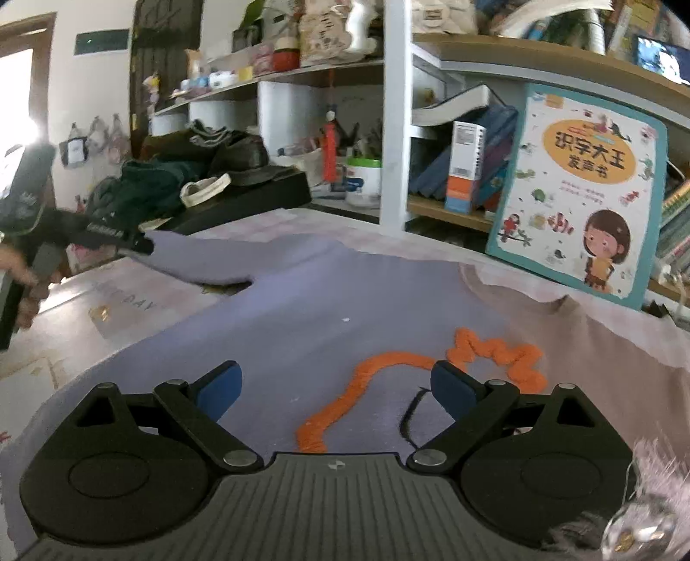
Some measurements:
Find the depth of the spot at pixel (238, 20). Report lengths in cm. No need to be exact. 90 cm
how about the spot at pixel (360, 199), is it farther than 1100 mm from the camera No
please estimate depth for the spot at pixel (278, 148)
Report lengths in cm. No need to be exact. 77 cm
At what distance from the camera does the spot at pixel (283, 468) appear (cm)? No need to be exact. 5 cm
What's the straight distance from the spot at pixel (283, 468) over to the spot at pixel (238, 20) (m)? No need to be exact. 1.42 m
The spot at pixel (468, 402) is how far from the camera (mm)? 91 mm
